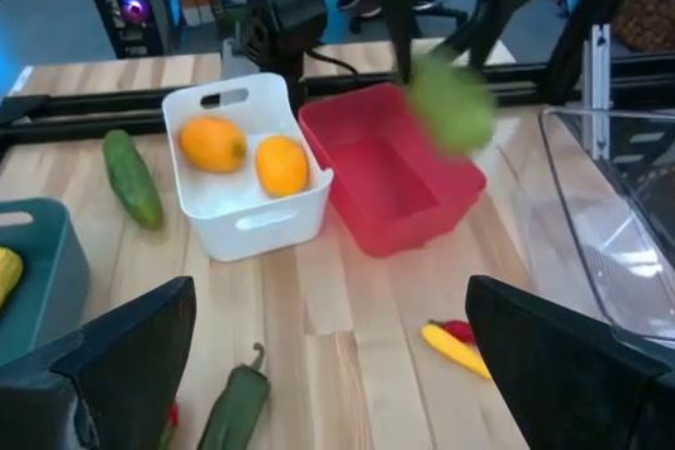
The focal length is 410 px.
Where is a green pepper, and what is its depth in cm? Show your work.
Pixel: (234, 413)
Opposite edges: (222, 393), (261, 409)
Size in pixels = sqrt((261 - 222)^2 + (409 - 393)^2) = 42 px
Physical size ≈ 3.1 cm
Depth = focal length * physical size / size in pixels = 410 * 3.1 / 42 = 30.3 cm
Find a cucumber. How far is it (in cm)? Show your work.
Pixel: (128, 171)
Opposite edges: (113, 188), (148, 173)
Size in pixels = sqrt((148 - 113)^2 + (188 - 173)^2) = 38 px
Physical size ≈ 4.0 cm
Depth = focal length * physical size / size in pixels = 410 * 4.0 / 38 = 43.2 cm
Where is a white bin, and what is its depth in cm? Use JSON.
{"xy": [248, 223], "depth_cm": 37.1}
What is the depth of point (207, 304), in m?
0.383
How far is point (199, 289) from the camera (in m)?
0.394
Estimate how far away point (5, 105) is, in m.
0.546
